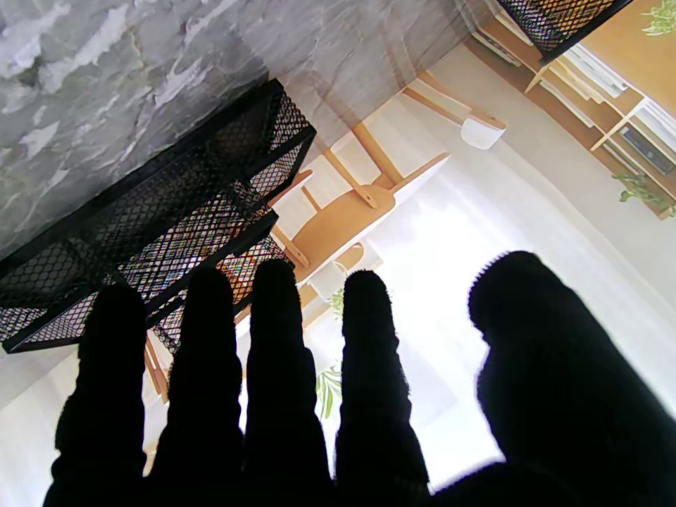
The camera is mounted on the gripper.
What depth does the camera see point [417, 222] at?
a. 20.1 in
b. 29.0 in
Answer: a. 20.1 in
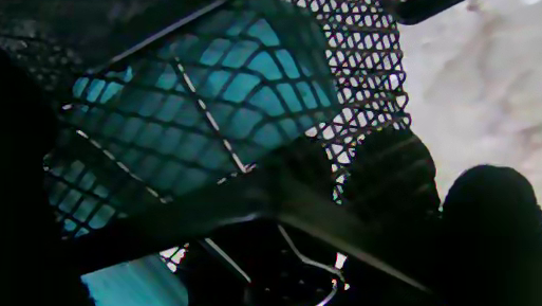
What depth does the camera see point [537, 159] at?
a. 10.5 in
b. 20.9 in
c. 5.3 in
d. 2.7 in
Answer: a. 10.5 in
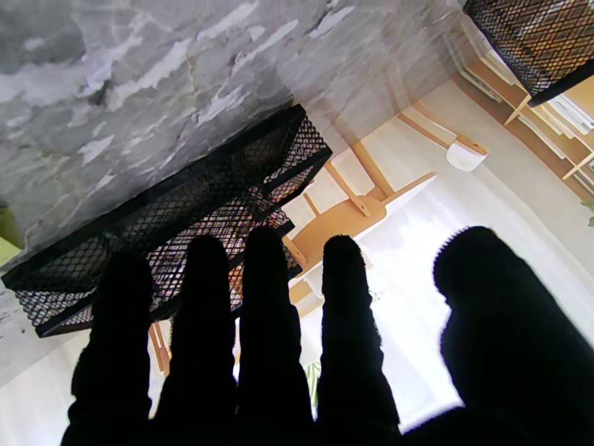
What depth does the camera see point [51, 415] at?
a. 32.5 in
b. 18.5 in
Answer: b. 18.5 in
